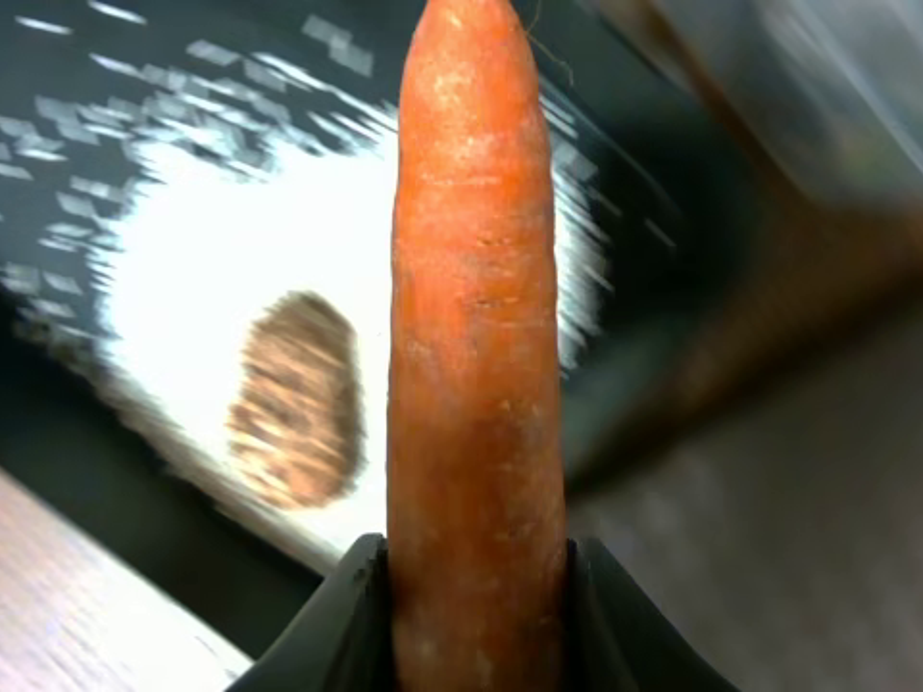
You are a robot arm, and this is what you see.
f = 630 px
Q1. What's the range from the camera to the orange carrot?
A) 226 millimetres
B) 132 millimetres
C) 45 millimetres
D) 77 millimetres
A1. D

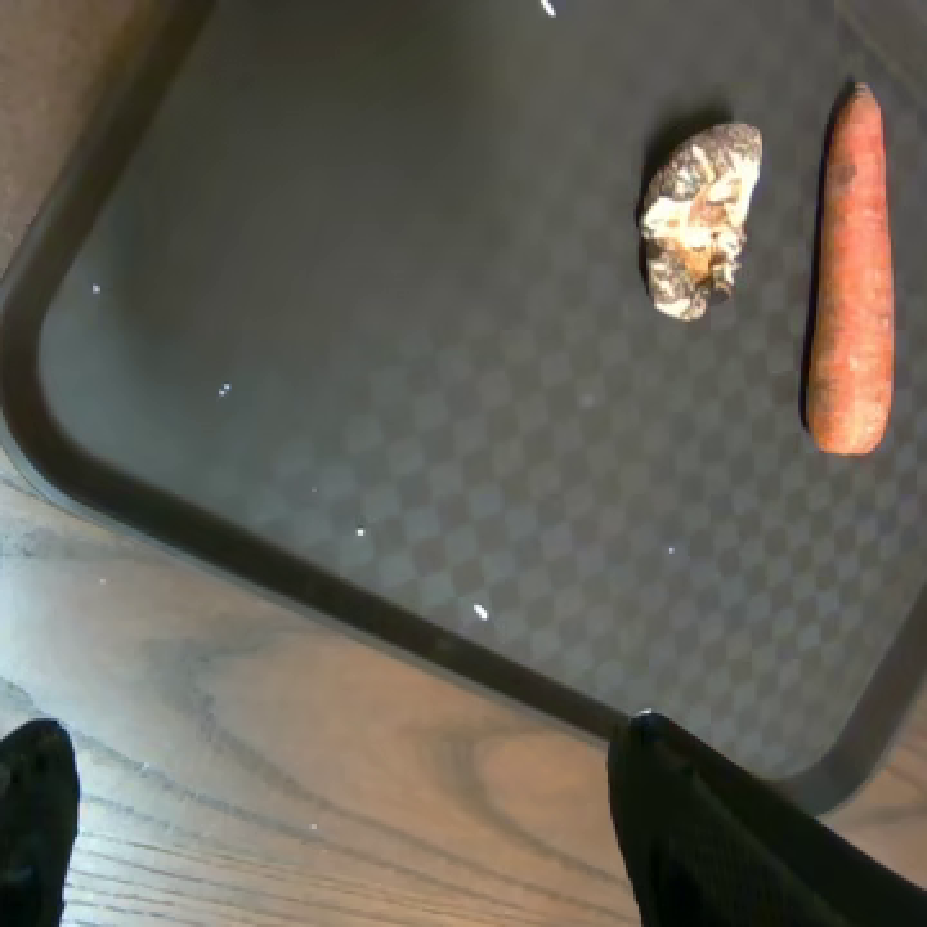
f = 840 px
Q2. What's the range from the camera to the small brownish food scrap at <696, 202>?
A) 279 millimetres
B) 149 millimetres
A2. A

